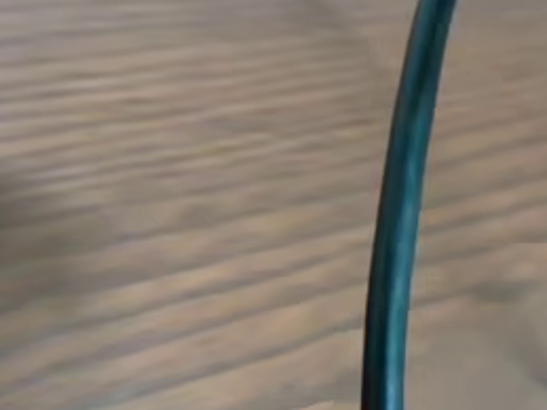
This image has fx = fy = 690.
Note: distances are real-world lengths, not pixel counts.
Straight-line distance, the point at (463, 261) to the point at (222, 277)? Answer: 0.106 m
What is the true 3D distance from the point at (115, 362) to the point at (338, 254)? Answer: 0.087 m
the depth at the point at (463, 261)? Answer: 0.275 m
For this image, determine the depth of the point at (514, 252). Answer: 0.291 m
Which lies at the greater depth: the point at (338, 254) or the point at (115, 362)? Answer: the point at (338, 254)
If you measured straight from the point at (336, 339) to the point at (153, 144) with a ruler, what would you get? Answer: 0.090 m
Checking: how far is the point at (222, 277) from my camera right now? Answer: 0.226 m
